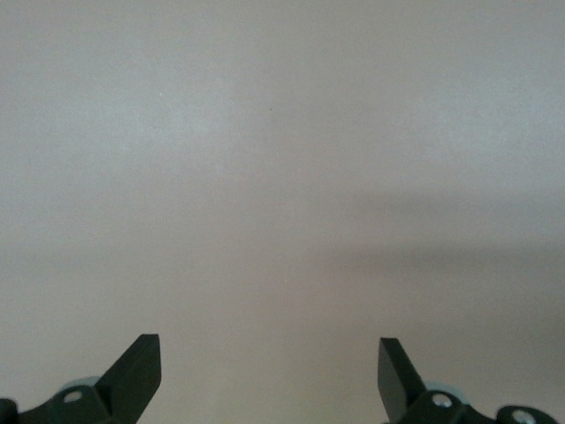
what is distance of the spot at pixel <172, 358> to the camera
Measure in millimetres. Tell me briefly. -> The spot at pixel <172, 358> sits 624 mm from the camera.
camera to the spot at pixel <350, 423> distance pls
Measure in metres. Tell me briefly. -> Seen from the camera, the spot at pixel <350, 423> lies at a depth of 0.631 m.
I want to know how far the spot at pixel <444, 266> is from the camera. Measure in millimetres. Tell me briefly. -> The spot at pixel <444, 266> appears at a camera distance of 591 mm.
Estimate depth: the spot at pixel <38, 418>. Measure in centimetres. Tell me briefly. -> The spot at pixel <38, 418> lies at roughly 10.4 cm from the camera.
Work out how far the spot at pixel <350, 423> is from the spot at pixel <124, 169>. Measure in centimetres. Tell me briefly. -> Between the spot at pixel <350, 423> and the spot at pixel <124, 169>, the distance is 56.8 cm.
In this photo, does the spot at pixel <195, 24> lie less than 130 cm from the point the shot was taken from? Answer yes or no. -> yes
